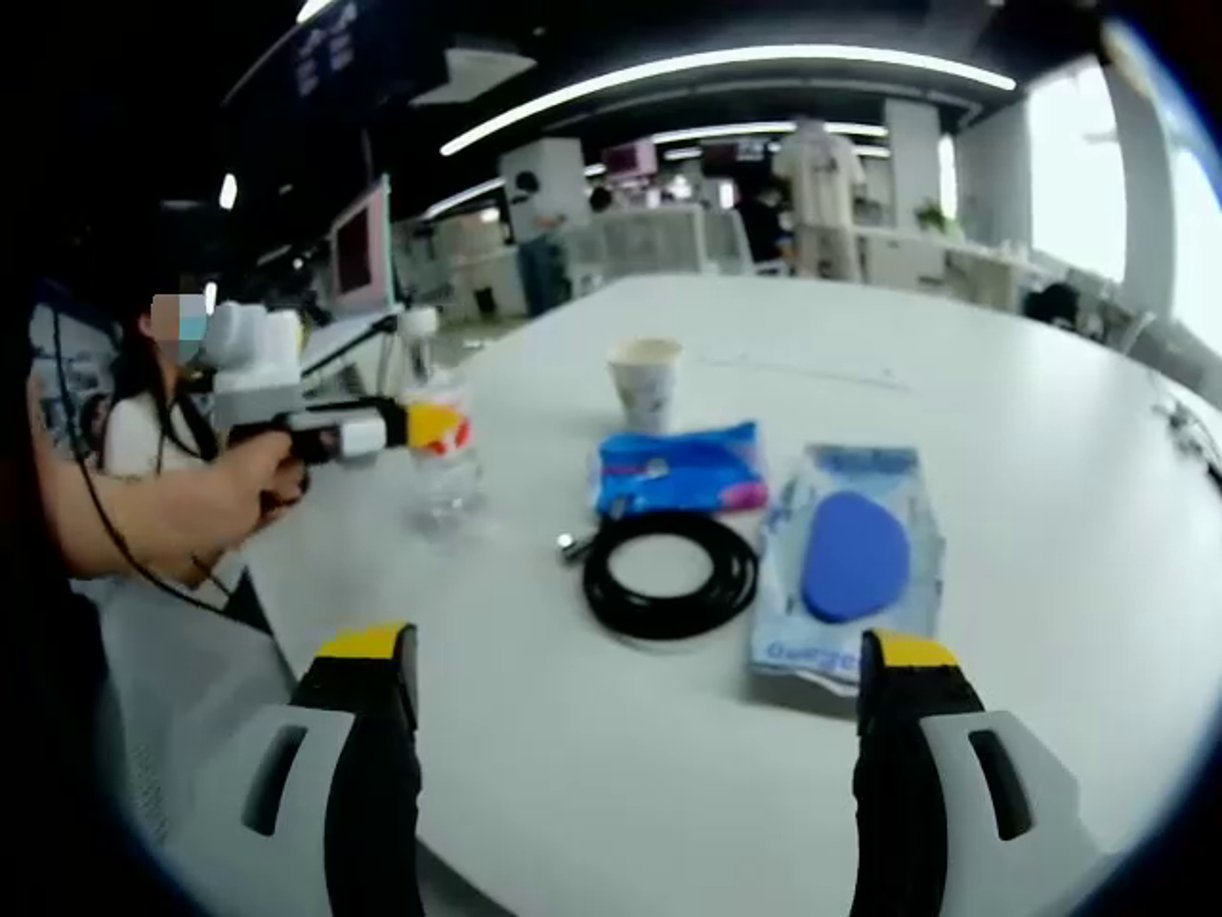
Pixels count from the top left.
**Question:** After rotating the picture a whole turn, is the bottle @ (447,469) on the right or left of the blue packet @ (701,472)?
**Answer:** Left

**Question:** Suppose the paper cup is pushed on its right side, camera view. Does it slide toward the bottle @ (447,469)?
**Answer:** Yes

